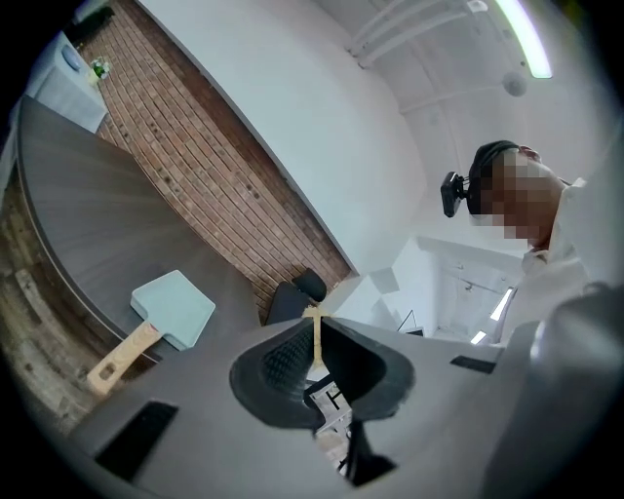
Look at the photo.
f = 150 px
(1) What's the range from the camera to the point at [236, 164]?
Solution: approx. 31.2 in
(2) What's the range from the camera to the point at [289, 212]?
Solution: approx. 40.5 in
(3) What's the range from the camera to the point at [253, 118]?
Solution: approx. 25.8 in
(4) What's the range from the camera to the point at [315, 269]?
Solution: approx. 48.9 in
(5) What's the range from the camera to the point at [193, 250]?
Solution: approx. 22.9 in
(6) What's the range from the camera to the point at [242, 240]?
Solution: approx. 36.1 in
